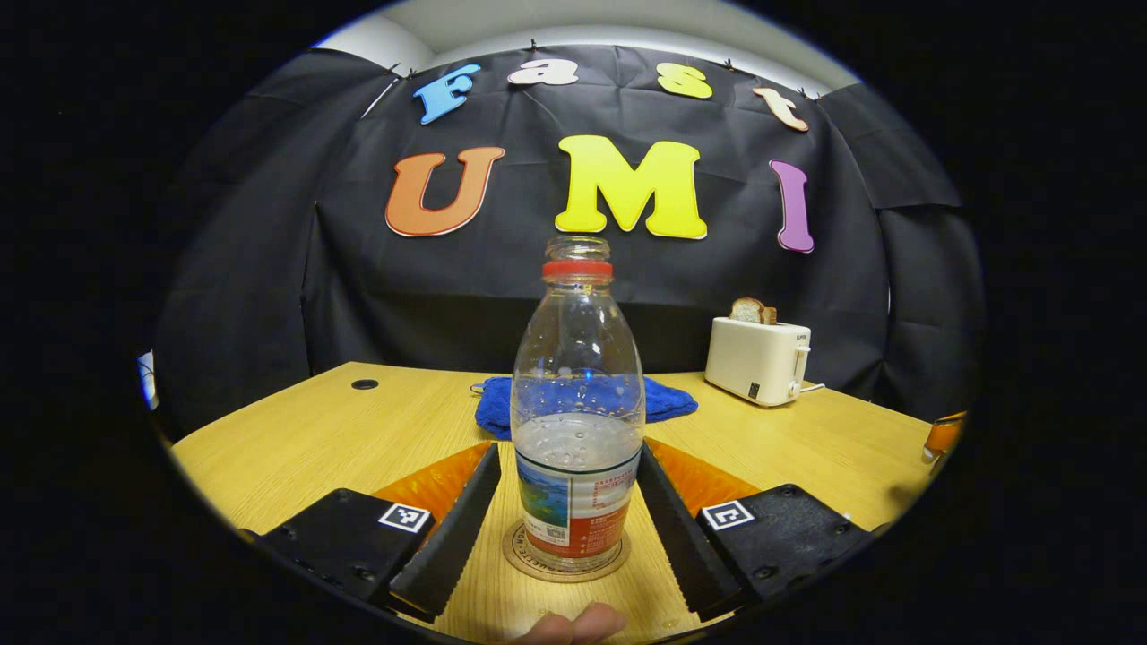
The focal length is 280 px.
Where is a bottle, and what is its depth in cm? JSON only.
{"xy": [579, 383], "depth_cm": 10.1}
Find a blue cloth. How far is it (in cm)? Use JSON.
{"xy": [670, 404], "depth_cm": 39.0}
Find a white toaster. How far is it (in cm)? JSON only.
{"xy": [758, 352], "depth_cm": 41.7}
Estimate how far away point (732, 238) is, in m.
0.56
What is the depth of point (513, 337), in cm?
57.5
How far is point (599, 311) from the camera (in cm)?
10.8
